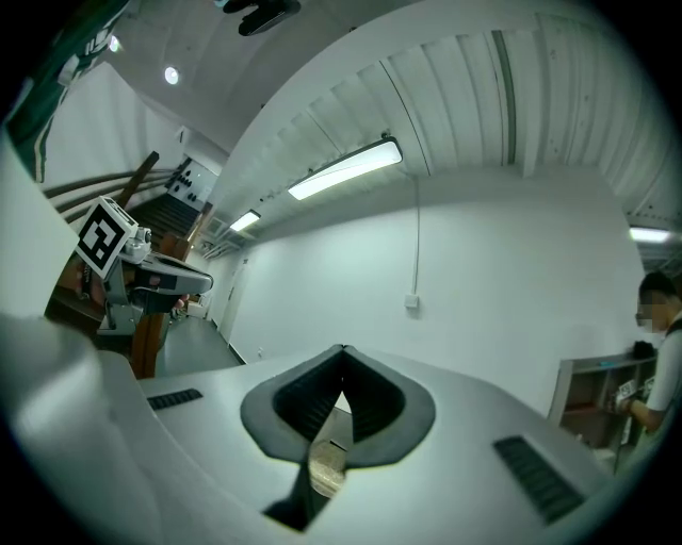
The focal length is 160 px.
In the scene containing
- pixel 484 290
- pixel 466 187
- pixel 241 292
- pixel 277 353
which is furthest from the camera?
pixel 241 292

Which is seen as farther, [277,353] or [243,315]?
[243,315]

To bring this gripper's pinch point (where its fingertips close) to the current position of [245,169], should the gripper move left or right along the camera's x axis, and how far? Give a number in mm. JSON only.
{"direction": "left", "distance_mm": 1113}

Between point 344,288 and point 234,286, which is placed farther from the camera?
point 234,286

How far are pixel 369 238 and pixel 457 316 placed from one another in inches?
38.71

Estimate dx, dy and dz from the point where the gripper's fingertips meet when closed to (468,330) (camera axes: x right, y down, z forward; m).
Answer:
(0.760, 0.310, 0.675)

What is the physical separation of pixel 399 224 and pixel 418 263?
0.431 m

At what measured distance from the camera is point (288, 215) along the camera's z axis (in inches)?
105.48

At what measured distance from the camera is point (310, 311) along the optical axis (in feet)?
5.215

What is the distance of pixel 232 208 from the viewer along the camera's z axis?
2.737 meters

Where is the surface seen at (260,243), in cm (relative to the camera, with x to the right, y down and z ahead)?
(-173.6, -56.7, 320.4)

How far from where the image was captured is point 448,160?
3.705 ft

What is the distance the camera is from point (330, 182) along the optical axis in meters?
1.336

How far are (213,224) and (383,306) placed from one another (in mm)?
4168

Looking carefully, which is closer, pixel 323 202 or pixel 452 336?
pixel 452 336

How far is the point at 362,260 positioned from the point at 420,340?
2.666ft

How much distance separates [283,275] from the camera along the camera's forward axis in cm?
214.2

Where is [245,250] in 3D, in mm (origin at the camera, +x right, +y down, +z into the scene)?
(-2437, -483, 3714)

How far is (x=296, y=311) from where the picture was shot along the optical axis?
1.715m

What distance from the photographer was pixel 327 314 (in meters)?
1.449

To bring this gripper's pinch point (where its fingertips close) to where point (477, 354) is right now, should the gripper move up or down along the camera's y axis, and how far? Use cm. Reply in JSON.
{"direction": "down", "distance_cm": 43.8}

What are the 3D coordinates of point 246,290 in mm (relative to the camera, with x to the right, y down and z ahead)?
(-1801, 386, 2781)

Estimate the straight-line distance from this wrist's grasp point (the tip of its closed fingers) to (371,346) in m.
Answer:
1.144

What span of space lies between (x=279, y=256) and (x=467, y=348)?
249.0 centimetres

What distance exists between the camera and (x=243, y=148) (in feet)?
4.117

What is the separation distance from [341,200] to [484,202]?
5.184ft

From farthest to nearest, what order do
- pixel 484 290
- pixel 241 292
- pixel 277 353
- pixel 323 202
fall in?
pixel 241 292 → pixel 323 202 → pixel 277 353 → pixel 484 290
